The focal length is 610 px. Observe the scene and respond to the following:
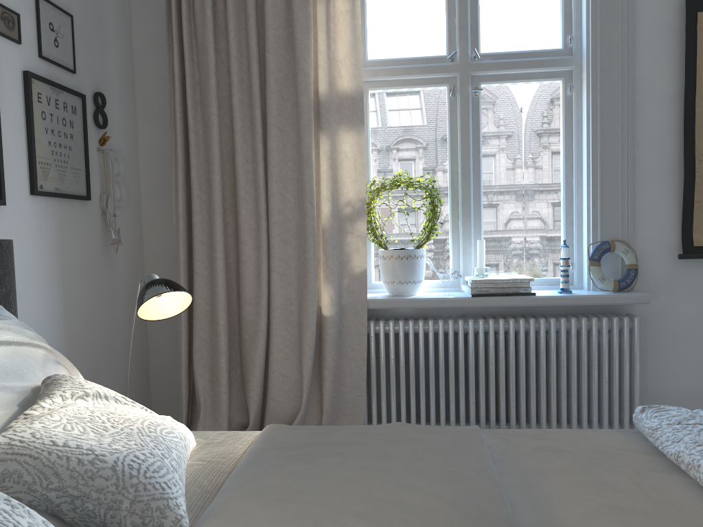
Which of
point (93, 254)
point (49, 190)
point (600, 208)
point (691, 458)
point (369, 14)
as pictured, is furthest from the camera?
point (369, 14)

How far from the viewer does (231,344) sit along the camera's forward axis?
2.66 m

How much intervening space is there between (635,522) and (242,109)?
2170 mm

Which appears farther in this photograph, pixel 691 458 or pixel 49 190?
pixel 49 190

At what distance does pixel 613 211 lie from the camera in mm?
2675

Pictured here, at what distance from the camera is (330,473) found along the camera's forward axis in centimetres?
108

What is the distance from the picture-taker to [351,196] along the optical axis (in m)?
2.59

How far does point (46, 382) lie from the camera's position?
4.41ft

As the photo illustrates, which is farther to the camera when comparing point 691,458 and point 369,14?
point 369,14

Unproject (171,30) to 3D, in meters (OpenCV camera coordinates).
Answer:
(-0.76, -1.04, 2.59)

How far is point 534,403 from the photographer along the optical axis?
264 centimetres

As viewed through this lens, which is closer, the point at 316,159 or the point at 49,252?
the point at 49,252

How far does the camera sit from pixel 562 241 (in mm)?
2838

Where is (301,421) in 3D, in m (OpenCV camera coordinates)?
(-0.21, 0.62, 2.56)

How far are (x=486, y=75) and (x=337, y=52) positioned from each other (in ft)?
2.37

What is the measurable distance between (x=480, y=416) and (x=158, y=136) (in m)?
1.96

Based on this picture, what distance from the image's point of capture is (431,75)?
9.21 feet

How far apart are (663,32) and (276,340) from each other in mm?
2129

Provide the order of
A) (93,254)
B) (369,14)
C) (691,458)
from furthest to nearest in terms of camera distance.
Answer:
(369,14) → (93,254) → (691,458)

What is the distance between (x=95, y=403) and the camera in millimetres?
1254

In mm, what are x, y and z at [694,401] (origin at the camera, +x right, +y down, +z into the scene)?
(1529, 567, 2714)

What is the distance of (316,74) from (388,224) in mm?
765

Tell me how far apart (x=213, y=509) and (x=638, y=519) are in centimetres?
69
